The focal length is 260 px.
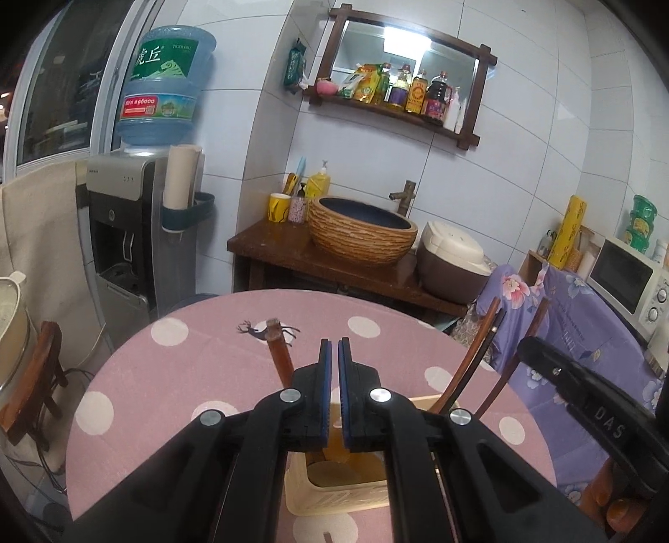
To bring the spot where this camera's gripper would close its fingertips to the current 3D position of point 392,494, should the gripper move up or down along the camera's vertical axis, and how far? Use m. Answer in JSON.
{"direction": "down", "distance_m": 0.021}

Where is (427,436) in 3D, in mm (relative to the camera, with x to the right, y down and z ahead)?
(30, 50, 67)

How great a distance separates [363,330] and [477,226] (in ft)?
2.947

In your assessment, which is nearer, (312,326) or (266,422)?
(266,422)

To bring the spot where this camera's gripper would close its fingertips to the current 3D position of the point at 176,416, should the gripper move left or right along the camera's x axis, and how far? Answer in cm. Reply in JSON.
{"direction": "left", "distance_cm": 20.3}

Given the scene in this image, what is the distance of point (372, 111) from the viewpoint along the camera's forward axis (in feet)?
2.954

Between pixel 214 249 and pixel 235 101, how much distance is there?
520 mm

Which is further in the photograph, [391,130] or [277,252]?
[391,130]

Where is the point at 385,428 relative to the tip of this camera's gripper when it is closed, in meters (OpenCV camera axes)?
(0.016, 0.013, -0.060)

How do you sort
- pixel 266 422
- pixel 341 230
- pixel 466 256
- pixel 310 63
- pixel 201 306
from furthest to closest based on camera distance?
pixel 310 63 > pixel 341 230 > pixel 466 256 > pixel 201 306 > pixel 266 422

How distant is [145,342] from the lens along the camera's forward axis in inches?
12.90

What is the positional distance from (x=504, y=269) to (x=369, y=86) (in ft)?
2.836

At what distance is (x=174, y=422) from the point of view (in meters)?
0.240

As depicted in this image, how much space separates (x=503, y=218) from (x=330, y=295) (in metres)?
0.983

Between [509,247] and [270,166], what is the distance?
1176 millimetres

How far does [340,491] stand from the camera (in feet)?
0.402

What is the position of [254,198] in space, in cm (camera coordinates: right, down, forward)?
(-28.9, -29.4, 85.7)

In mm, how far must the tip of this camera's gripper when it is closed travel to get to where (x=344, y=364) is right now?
29

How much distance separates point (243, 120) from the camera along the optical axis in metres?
0.637

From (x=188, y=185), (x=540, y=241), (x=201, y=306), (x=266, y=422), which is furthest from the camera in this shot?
(x=540, y=241)

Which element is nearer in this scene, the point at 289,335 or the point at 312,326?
the point at 289,335

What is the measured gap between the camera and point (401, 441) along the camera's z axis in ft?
0.199

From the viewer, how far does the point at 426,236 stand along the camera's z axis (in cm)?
75.5

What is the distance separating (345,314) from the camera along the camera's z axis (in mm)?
553

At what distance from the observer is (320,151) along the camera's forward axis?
1.020 metres

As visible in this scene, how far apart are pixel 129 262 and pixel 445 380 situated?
35.60 inches

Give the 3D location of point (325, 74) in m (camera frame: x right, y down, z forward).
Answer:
(-0.043, -0.885, 0.836)
